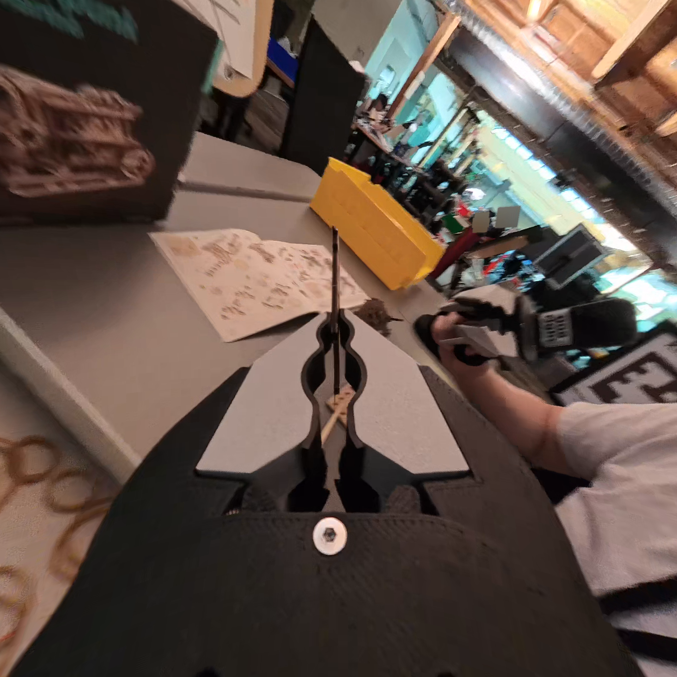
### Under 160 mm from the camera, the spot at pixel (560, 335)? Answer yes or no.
No

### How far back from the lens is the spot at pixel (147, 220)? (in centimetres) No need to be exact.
28 cm.

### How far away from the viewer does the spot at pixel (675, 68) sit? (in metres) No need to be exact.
I'd estimate 3.49 m.

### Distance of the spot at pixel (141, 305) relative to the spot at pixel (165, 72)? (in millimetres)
Close to 165 mm.

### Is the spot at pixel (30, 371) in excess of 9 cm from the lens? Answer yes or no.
Yes

